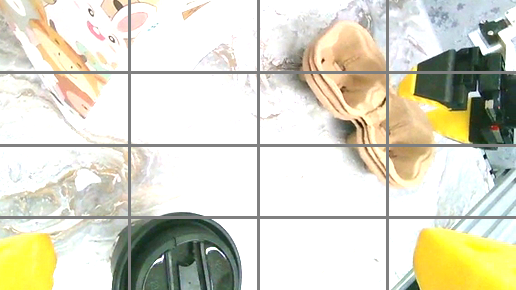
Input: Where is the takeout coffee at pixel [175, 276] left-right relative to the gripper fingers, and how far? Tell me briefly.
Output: 3.5 cm to the left, roughly.
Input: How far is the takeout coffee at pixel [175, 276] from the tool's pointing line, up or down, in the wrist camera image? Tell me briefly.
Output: Shift 11.6 cm down to line up.
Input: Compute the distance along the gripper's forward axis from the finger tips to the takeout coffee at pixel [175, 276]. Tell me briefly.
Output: About 9.0 cm.
